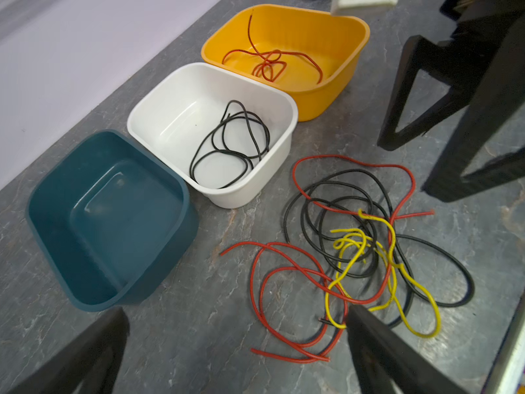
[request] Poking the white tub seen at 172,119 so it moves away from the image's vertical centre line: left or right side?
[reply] Right
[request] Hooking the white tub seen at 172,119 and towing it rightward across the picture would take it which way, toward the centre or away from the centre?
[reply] Toward the centre
